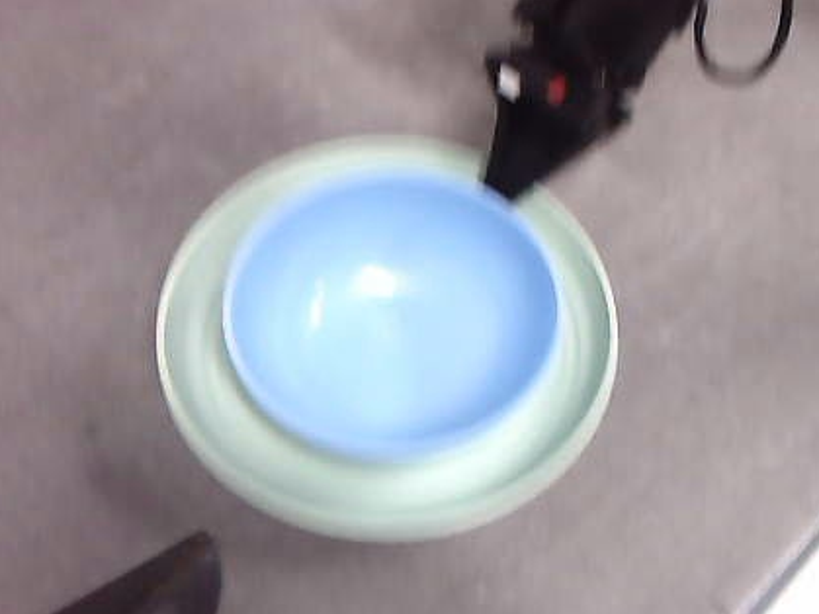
| the plate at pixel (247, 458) left/right of gripper | Left |
| the plate along-axis offset from the jaw tips | 0.23 meters |
| L/R of the bowl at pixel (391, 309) w.r.t. gripper | Left |
| the bowl distance to camera | 0.43 meters |
